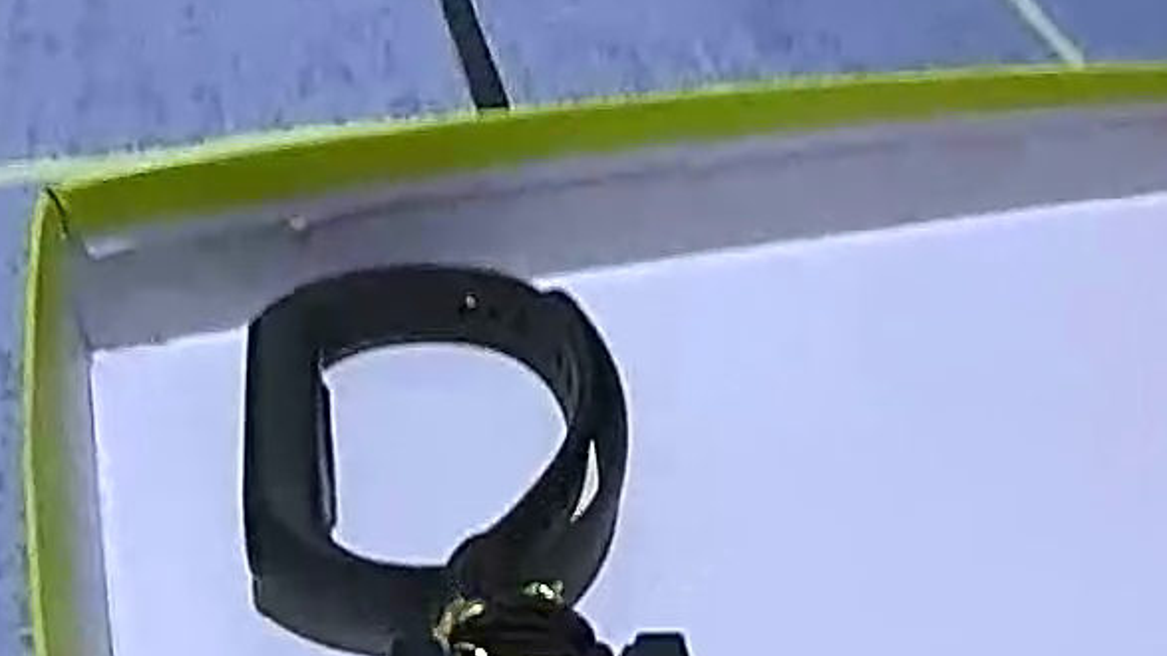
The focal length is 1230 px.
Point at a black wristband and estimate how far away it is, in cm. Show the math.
Pixel: (553, 537)
Opposite edges: (243, 459), (625, 459)
Size in pixels = 625 − 243 = 382 px
Real size ≈ 5.1 cm
Distance = focal length × real size / size in pixels = 1230 × 5.1 / 382 = 16.4 cm
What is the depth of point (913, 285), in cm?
21.8
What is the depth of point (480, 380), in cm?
19.2
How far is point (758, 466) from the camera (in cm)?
18.5
